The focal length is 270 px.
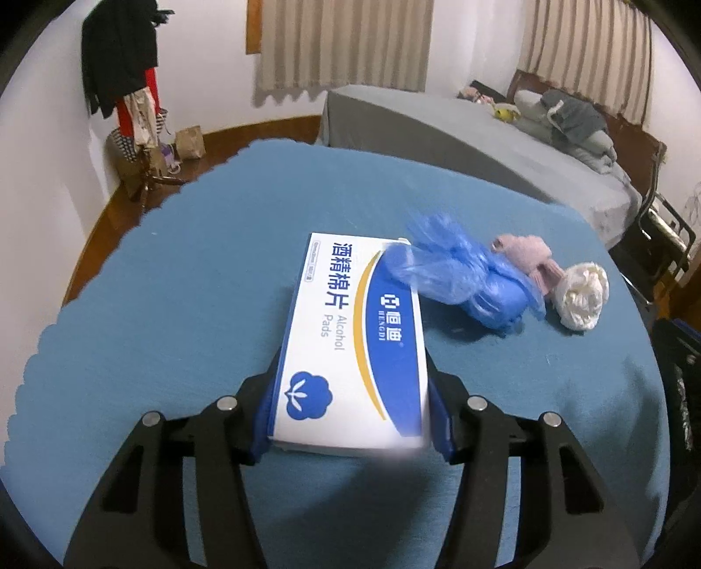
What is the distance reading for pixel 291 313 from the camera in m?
0.105

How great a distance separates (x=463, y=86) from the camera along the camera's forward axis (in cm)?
225.8

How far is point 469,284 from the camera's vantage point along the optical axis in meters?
0.127

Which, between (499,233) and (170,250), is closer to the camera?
(170,250)

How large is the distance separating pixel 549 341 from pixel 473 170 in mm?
786

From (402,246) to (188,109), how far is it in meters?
2.277

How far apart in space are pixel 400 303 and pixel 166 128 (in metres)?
2.282

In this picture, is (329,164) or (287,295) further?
(329,164)

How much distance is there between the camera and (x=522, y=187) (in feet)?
2.033

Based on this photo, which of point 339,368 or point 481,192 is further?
point 481,192

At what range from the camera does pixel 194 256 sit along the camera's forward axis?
0.633ft

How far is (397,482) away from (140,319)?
189 mm

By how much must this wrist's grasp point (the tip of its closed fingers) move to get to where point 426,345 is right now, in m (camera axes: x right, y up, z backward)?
(0.043, 0.001, -0.021)

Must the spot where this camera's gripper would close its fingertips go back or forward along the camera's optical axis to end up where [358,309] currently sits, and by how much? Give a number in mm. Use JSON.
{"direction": "back", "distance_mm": 24}

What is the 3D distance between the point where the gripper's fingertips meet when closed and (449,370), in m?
0.057

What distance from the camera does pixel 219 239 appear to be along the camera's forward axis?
20.8 cm

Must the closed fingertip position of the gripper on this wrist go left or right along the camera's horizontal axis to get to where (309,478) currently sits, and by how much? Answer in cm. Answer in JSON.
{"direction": "left", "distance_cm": 1.9}

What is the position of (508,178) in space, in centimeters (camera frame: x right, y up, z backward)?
(46.1, 32.0, -65.4)

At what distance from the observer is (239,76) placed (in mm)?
1450

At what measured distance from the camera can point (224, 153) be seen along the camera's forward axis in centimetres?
172.2

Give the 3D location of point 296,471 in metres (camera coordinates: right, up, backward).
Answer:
(-0.026, -0.084, -0.100)

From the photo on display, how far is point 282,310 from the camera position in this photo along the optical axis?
0.162m

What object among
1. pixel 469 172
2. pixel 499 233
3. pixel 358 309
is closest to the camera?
pixel 358 309

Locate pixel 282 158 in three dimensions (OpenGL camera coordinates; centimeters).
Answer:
(-9.8, 17.9, -33.6)

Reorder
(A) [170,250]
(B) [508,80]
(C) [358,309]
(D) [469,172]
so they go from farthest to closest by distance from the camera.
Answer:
(B) [508,80]
(D) [469,172]
(A) [170,250]
(C) [358,309]

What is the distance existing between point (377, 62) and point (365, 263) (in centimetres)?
252.6

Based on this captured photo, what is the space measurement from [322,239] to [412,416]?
9.1 cm
